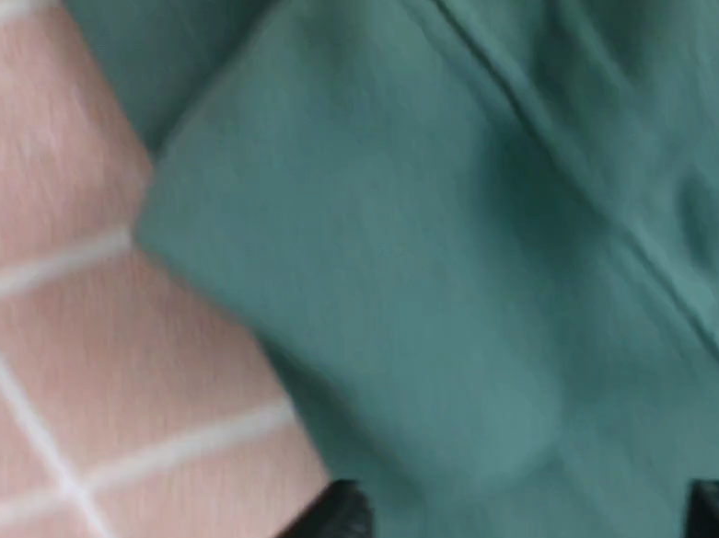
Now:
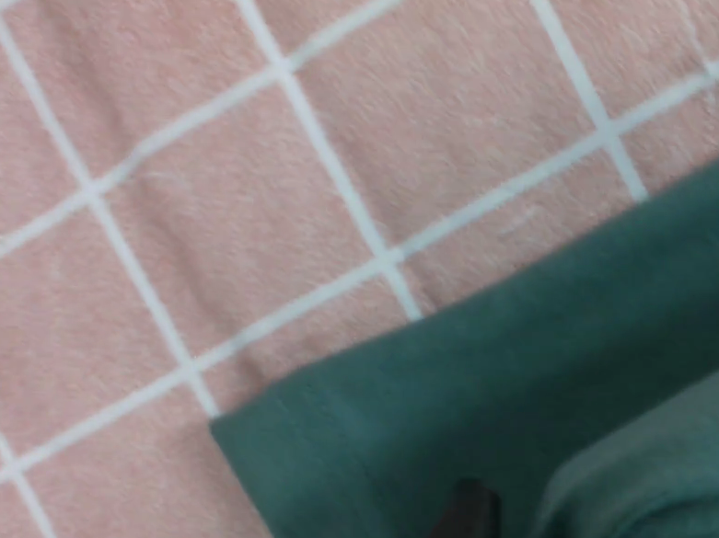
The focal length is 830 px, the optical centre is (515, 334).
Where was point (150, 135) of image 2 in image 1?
out of view
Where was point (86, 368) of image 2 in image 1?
out of view
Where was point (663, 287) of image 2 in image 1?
out of view
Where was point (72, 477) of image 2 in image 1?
out of view
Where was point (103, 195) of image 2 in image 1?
out of view
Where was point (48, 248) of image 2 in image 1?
out of view
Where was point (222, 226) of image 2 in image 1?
out of view
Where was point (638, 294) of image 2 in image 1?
out of view
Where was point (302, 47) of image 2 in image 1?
out of view
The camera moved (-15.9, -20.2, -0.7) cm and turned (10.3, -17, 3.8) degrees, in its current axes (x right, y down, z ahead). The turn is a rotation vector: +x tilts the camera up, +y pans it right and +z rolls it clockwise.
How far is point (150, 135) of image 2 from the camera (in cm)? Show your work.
In image 1: out of view, so can't triangulate
Estimated depth ~ 17.1 cm
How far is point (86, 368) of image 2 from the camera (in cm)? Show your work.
In image 1: out of view, so can't triangulate
Estimated depth ~ 18.1 cm
